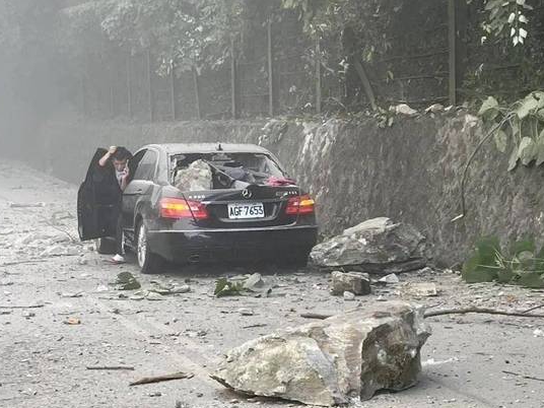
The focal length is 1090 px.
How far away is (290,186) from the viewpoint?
487 inches

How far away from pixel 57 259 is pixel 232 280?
4.05 m

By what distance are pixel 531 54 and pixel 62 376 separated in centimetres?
738

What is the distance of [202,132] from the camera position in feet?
79.7

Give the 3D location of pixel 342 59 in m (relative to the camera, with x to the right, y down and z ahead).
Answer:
(1.13, -2.31, 17.43)

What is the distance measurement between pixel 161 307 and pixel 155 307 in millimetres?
59

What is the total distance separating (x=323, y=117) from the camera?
17.9m

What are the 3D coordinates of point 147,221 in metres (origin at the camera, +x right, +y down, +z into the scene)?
(-1.42, 0.20, 12.49)

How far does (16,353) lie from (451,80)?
7.53m

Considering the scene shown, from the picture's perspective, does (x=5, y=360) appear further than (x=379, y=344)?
Yes

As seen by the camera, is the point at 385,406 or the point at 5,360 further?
the point at 5,360

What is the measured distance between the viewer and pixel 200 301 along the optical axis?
10533 mm

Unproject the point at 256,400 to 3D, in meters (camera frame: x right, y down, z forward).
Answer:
(-0.09, 1.15, 6.37)

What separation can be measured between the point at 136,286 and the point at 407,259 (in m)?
3.13

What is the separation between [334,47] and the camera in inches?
708

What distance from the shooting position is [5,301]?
1078 cm

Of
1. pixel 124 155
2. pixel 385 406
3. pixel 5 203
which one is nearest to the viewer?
pixel 385 406

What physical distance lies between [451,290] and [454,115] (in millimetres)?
3146

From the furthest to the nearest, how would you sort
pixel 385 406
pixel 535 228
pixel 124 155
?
pixel 124 155 → pixel 535 228 → pixel 385 406

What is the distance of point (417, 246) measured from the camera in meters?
12.5

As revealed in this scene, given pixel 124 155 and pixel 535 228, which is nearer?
pixel 535 228

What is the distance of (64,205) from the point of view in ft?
83.2

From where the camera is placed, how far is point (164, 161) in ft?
42.3
